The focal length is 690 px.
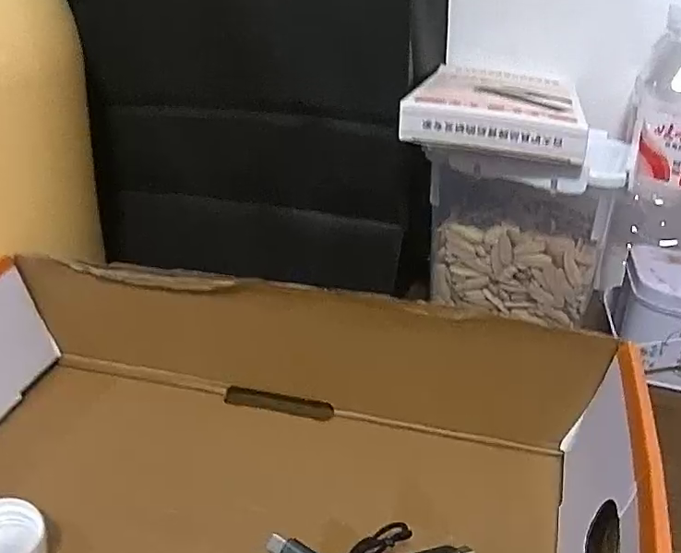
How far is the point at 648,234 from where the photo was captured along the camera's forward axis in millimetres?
432

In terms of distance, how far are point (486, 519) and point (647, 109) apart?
0.292 m

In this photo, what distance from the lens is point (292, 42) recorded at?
400 mm

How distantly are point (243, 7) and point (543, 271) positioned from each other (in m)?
0.242

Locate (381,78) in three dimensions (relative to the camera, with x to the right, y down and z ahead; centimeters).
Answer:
(2.3, -11.6, 38.7)

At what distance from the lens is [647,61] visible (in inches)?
17.29

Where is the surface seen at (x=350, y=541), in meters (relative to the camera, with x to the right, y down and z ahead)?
(0.004, 0.107, 0.265)

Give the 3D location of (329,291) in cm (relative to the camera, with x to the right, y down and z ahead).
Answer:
(-0.5, 0.7, 31.5)

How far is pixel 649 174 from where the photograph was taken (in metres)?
0.419

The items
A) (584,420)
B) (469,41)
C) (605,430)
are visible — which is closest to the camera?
(605,430)

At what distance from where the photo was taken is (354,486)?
295mm

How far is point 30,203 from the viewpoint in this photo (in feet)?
1.202

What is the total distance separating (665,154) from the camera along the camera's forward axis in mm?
410

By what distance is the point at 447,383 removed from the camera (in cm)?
31.7

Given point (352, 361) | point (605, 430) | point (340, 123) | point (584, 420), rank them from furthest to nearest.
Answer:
point (340, 123)
point (352, 361)
point (584, 420)
point (605, 430)

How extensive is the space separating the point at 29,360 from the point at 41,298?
0.117ft

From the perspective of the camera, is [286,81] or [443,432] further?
[286,81]

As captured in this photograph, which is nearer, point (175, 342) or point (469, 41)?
point (175, 342)

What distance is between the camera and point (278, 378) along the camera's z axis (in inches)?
13.53

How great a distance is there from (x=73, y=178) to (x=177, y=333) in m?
0.127

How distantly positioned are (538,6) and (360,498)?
1.177 feet

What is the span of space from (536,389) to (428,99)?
0.527 ft
